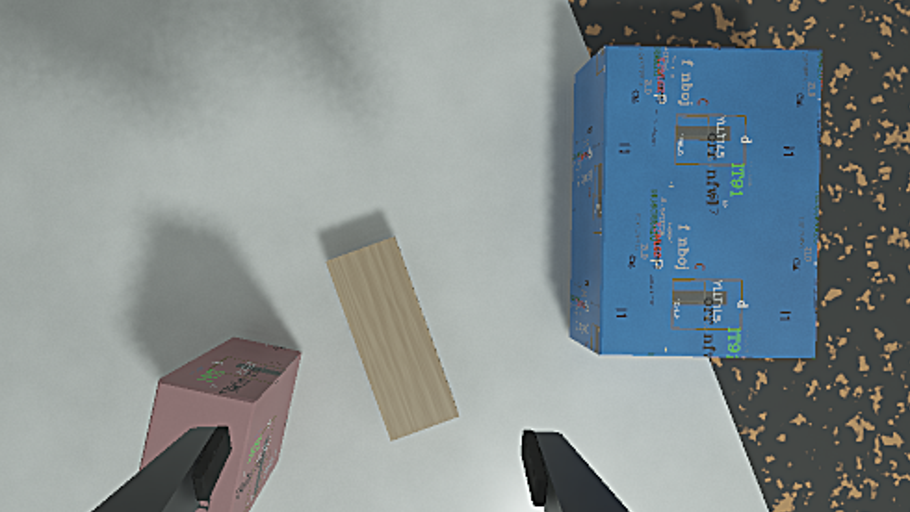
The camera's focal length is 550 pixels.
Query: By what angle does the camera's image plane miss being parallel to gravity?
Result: about 85 degrees
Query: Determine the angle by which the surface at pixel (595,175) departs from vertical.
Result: about 1 degree
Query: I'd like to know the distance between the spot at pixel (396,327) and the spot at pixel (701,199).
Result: about 13cm
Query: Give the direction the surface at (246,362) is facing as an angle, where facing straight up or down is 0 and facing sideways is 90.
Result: about 90 degrees
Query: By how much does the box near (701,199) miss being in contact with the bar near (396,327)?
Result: about 6cm
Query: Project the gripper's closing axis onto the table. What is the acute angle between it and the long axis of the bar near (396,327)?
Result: about 70 degrees
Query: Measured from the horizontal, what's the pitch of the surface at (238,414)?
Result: about 0 degrees
